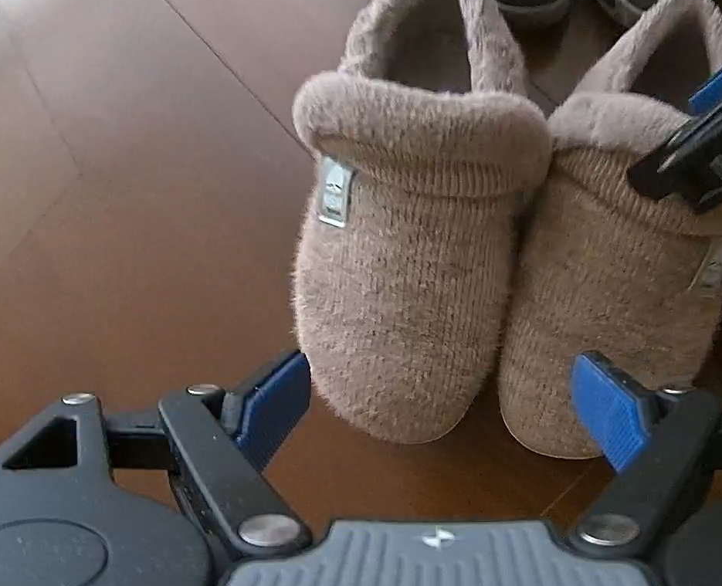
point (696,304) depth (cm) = 26.4
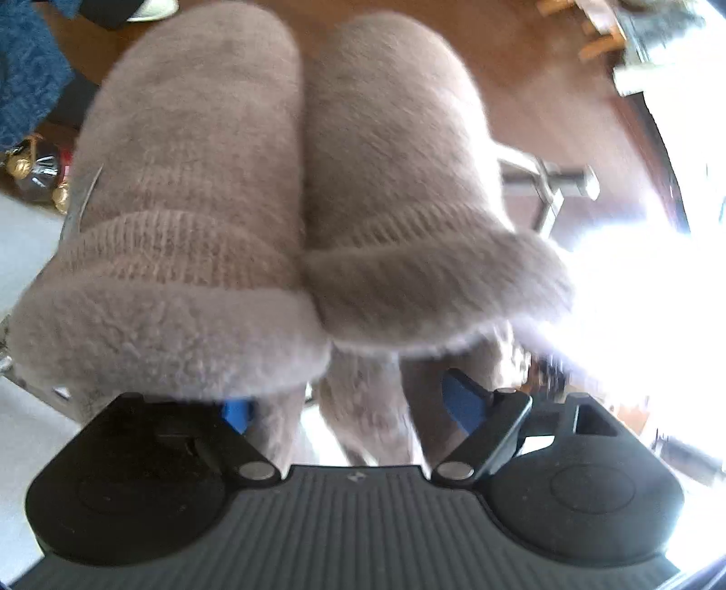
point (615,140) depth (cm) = 158.8
